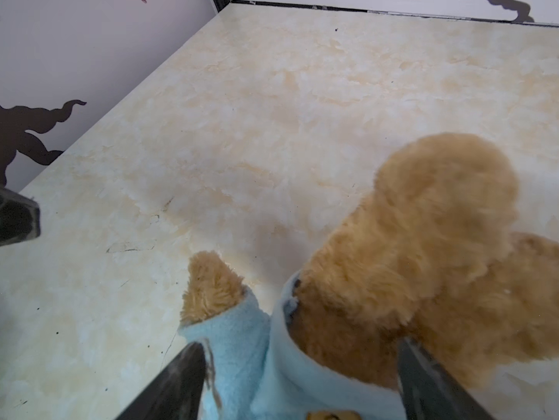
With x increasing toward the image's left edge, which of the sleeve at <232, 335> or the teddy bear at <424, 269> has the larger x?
the sleeve

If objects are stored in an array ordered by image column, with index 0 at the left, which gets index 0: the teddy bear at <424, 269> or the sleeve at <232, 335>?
the sleeve

